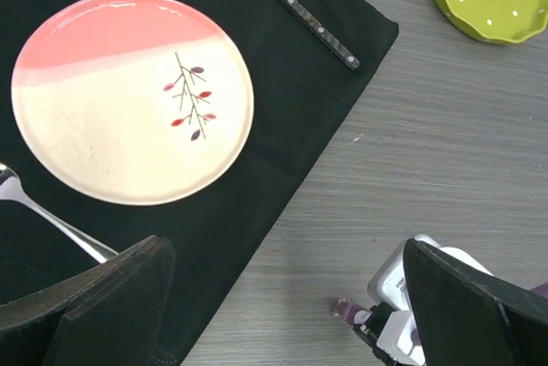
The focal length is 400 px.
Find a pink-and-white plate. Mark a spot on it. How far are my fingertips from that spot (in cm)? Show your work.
Where the fingertips would meet: at (287, 245), depth ≈ 14.9 cm
Pink-and-white plate: at (132, 86), depth ≈ 37.5 cm
Forward = object depth - fingertip depth = 37.5 - 14.9 = 22.6 cm
Right of the fingertips ≈ -15.0 cm
Down from the fingertips ≈ -12.1 cm
Total distance = sqrt(forward^2 + right^2 + down^2) = sqrt(22.6^2 + (-15.0)^2 + (-12.1)^2) = 29.7 cm
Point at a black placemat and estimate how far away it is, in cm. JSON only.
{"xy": [306, 90], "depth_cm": 42.7}
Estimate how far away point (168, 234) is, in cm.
36.1
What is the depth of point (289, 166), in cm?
40.5
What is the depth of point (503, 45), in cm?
52.8
